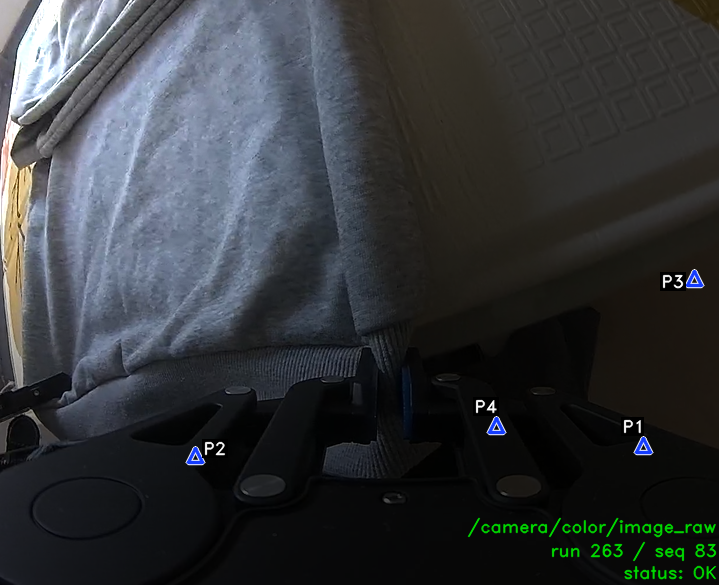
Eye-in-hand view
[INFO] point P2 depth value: 0.066 metres
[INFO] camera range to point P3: 0.156 metres
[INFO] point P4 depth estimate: 0.076 metres
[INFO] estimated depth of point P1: 0.060 metres
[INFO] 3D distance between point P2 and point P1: 0.076 metres
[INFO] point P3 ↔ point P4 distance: 0.153 metres
